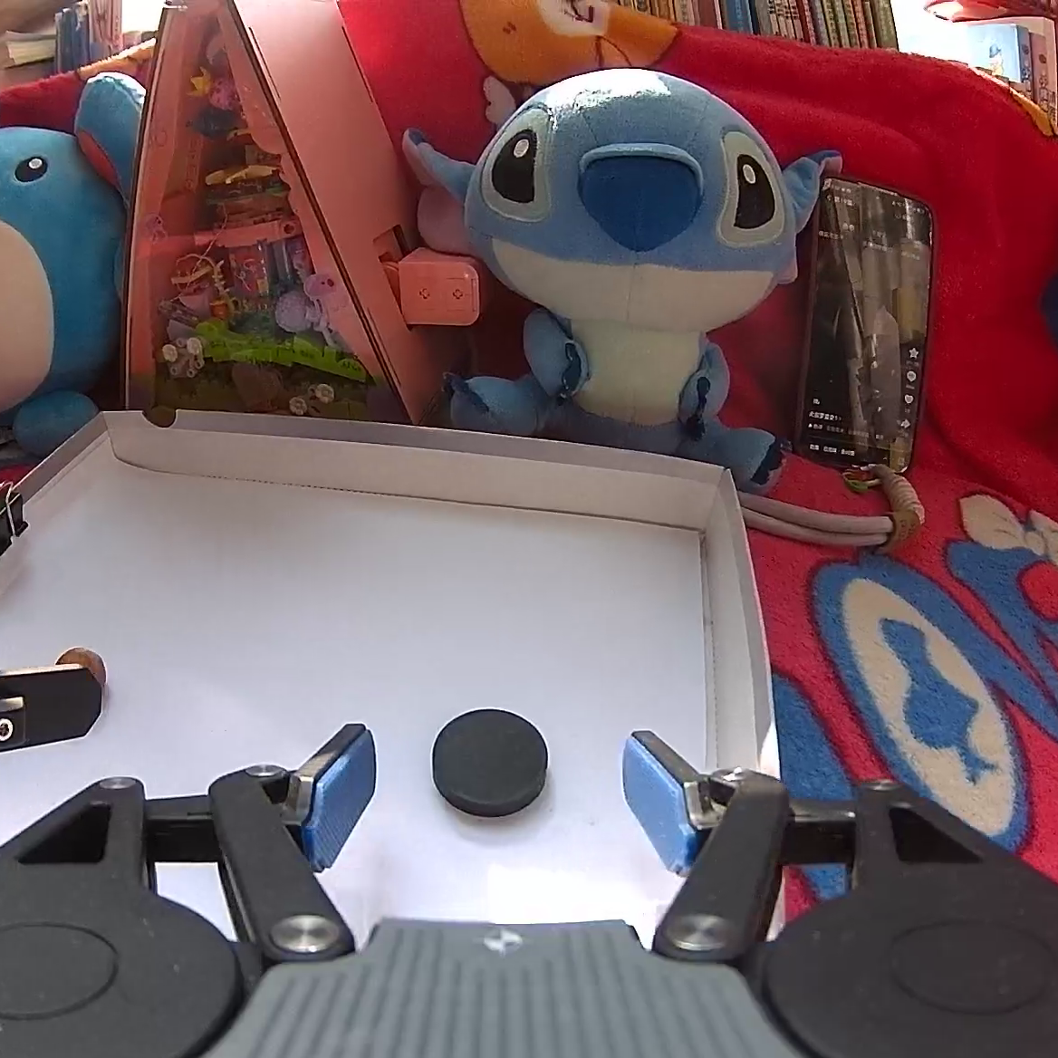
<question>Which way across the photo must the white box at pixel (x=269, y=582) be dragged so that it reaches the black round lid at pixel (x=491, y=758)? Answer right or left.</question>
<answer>right</answer>
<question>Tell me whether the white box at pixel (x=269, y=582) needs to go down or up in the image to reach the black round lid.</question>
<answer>down</answer>
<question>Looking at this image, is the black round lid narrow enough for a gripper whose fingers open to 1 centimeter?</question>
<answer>No</answer>
